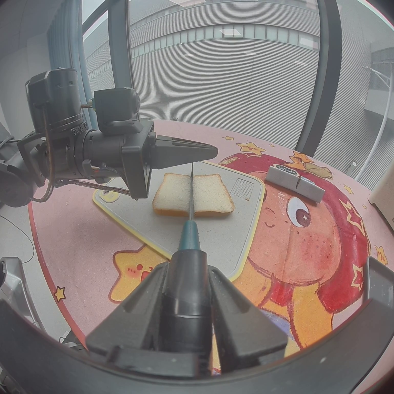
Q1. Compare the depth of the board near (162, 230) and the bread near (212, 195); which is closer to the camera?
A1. board

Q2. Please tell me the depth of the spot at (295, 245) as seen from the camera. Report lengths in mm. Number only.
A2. 148

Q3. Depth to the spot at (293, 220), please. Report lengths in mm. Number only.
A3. 176

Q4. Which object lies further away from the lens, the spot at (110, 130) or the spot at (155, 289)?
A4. spot at (110, 130)

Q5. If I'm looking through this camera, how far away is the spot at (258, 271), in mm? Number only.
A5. 128

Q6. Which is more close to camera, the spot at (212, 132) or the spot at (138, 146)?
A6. spot at (138, 146)

